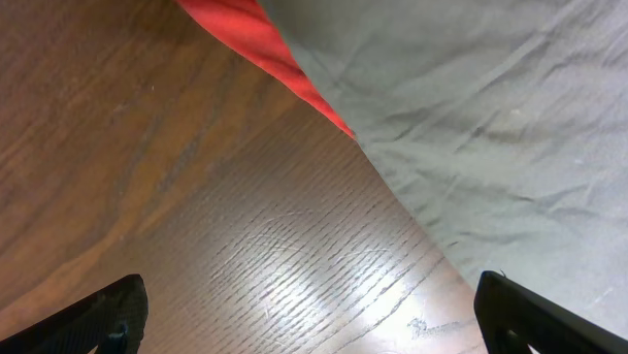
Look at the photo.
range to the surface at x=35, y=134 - 196 millimeters
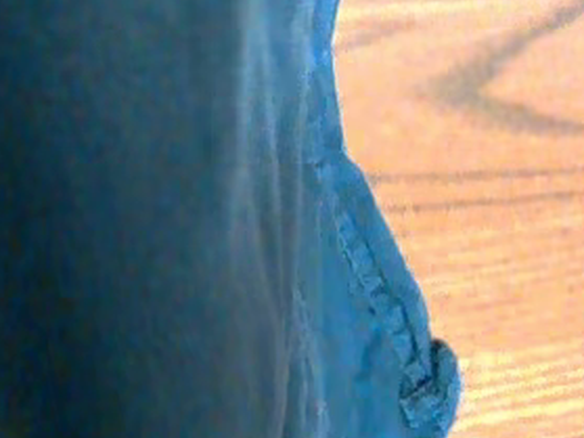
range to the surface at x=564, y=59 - 337 millimeters
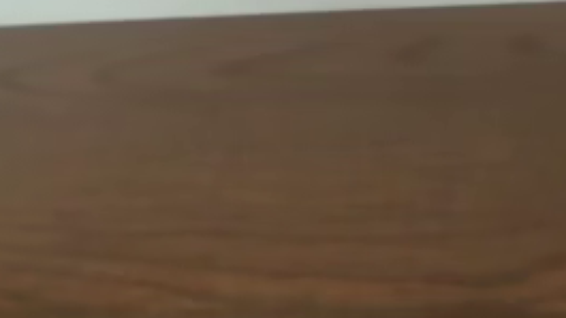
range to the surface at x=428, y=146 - 422 millimeters
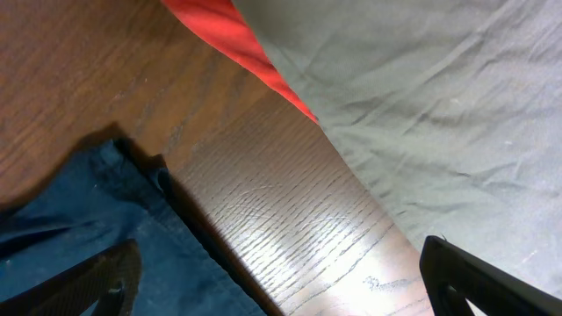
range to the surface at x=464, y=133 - 208 millimeters
